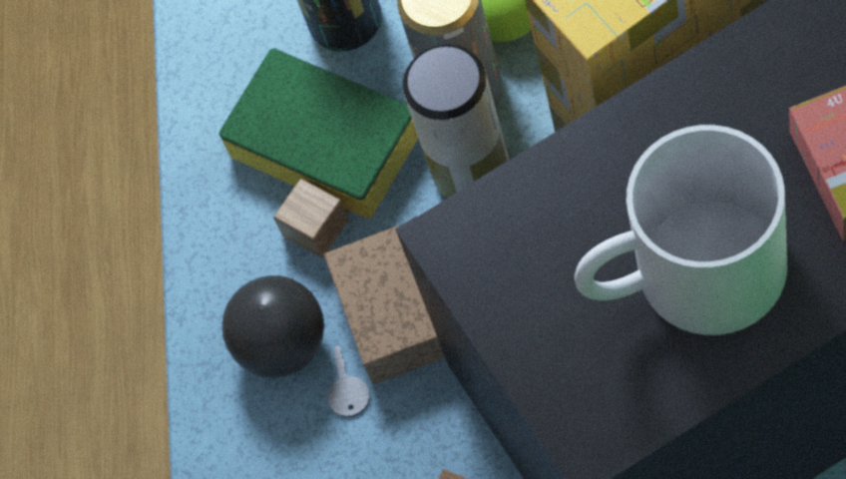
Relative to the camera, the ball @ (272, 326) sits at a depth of 5.1 ft.
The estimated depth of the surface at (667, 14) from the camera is 4.7 ft.
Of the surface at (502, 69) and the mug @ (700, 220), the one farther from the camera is the surface at (502, 69).
